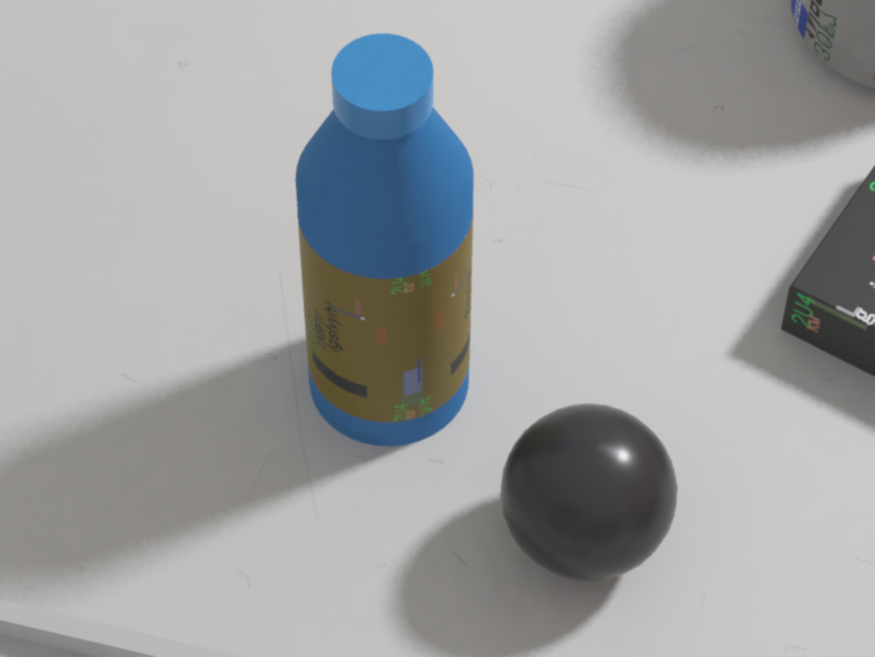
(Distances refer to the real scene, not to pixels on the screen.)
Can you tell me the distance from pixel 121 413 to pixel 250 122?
0.134m

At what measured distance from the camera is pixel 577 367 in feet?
2.877

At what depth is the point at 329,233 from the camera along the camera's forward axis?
2.528 ft

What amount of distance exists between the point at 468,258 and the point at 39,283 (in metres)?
0.177

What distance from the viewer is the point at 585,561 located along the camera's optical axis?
0.795 meters

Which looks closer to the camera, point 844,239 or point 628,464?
point 628,464

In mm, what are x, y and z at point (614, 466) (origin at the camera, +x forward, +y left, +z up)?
(789, -55, -43)

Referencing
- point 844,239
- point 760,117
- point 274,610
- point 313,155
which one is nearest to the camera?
point 313,155

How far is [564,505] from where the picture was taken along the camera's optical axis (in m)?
0.788

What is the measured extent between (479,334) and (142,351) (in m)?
0.117

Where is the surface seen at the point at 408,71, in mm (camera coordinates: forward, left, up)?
(743, 8, 75)

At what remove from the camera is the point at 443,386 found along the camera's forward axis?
841 mm

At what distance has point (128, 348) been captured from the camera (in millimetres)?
881

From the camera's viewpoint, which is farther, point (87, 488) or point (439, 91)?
point (439, 91)

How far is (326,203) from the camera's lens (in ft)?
2.516

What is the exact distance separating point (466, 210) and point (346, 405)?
0.097 metres

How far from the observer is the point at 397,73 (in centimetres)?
74.3
